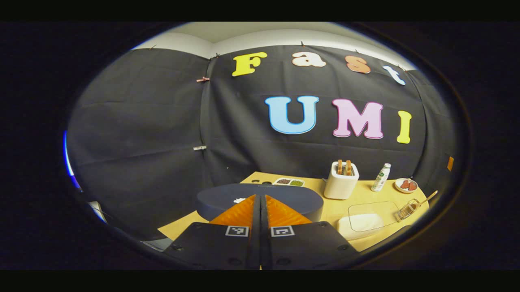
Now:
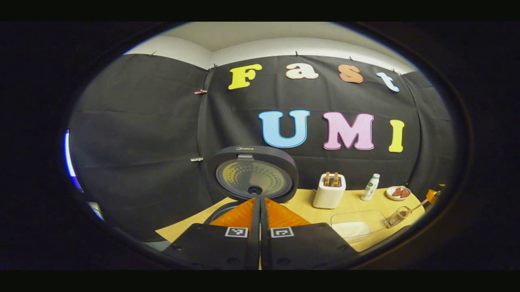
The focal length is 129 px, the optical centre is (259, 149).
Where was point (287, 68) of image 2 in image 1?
[294, 56]
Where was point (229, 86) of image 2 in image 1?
[233, 73]
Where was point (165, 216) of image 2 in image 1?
[167, 211]
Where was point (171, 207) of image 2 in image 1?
[174, 199]
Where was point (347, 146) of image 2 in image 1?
[357, 134]
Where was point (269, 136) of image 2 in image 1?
[276, 122]
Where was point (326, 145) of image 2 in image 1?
[335, 132]
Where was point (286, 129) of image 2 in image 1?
[294, 115]
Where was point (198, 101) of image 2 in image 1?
[201, 89]
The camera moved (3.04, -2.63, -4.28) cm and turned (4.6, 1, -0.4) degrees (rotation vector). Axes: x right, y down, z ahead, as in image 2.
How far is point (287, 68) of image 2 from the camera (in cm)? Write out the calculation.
Match in image 1: (294, 56)
Lens distortion: too large to triangulate
Estimated depth ≈ 72.9 cm
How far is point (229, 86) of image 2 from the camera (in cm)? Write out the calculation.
Match in image 1: (233, 73)
Lens distortion: too large to triangulate
Estimated depth ≈ 89.1 cm
